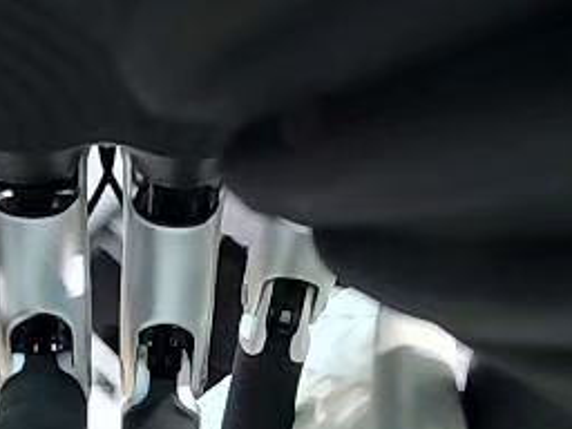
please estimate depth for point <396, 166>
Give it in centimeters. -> 6.5
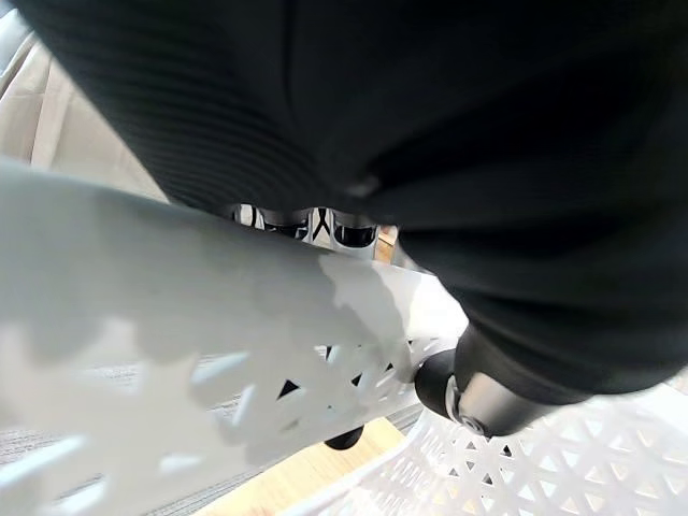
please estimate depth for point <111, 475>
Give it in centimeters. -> 6.6
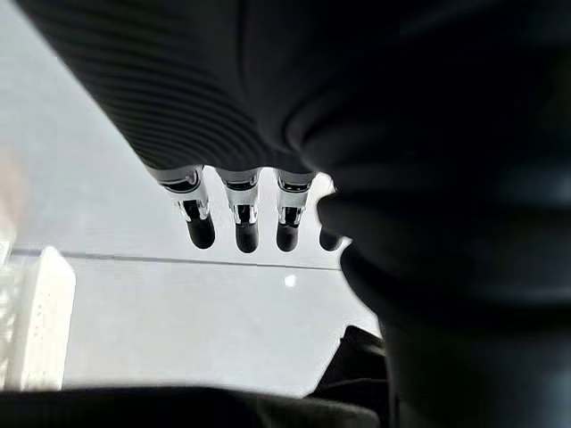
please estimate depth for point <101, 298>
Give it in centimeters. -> 49.2
